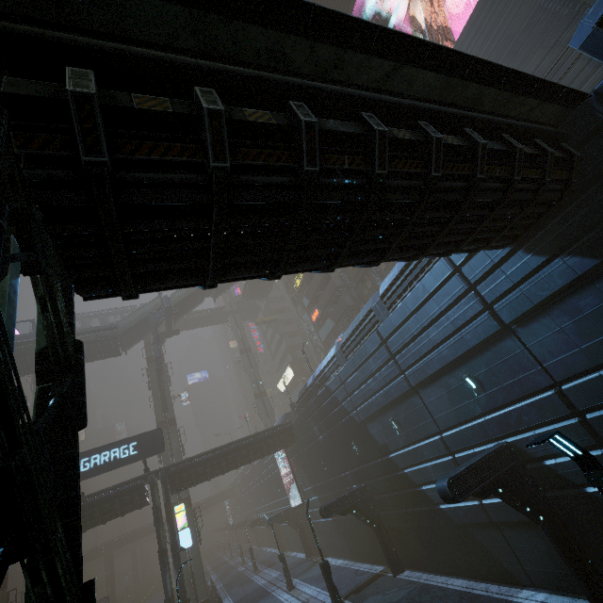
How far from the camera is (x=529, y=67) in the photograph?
18.0 metres

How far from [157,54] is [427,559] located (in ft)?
76.5

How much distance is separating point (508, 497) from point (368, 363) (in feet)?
29.4

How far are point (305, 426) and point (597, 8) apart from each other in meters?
29.1

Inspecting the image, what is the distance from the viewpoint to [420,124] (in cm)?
558

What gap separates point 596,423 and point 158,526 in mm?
29092

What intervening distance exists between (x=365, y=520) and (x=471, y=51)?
106ft

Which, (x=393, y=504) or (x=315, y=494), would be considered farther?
(x=315, y=494)

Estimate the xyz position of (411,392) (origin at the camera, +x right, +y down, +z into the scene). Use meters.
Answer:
(5.73, 4.75, 15.74)

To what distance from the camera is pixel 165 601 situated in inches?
859

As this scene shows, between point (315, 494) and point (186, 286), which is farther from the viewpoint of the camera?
point (315, 494)

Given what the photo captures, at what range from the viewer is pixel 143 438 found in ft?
82.0

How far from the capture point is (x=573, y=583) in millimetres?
10352

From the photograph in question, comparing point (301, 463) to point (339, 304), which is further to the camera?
point (339, 304)

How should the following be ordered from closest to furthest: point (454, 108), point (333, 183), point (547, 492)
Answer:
point (333, 183) < point (454, 108) < point (547, 492)

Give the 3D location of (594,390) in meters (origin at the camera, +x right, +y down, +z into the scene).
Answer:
(8.60, 2.61, 8.84)

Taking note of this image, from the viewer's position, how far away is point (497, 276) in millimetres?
10781

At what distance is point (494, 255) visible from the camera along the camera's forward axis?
10.8 m

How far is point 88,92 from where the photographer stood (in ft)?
10.1

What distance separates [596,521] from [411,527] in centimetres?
1047

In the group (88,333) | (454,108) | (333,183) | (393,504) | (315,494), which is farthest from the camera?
(88,333)

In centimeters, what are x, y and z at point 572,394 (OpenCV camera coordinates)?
(839, 288, 934)

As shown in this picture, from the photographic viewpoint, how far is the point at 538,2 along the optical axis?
17188mm
